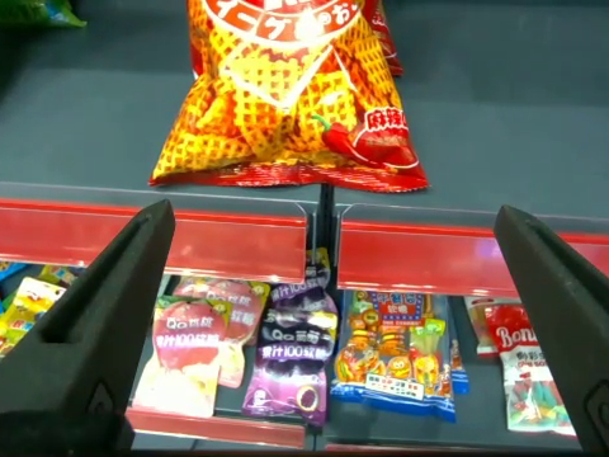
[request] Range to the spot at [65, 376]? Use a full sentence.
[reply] From the lens, the spot at [65, 376] is about 0.069 m away.
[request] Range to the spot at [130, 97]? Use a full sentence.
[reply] From the lens, the spot at [130, 97] is about 0.303 m away.
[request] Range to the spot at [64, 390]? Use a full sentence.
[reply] From the lens, the spot at [64, 390] is about 0.067 m away.
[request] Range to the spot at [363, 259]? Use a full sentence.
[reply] From the lens, the spot at [363, 259] is about 0.230 m away.
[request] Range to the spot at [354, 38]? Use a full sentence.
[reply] From the lens, the spot at [354, 38] is about 0.212 m away.
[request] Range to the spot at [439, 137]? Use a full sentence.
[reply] From the lens, the spot at [439, 137] is about 0.273 m away.
